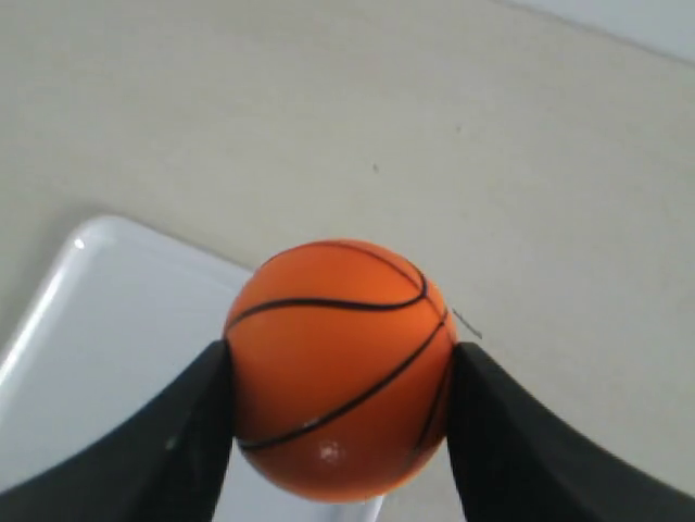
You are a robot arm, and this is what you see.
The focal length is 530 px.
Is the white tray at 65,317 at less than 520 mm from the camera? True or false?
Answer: True.
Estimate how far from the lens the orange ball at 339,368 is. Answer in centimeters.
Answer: 9.9
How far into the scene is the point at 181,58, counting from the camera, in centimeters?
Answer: 42.5
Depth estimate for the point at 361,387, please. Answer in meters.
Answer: 0.099
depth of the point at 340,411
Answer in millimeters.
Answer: 98
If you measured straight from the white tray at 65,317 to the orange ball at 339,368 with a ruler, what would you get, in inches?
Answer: 13.1
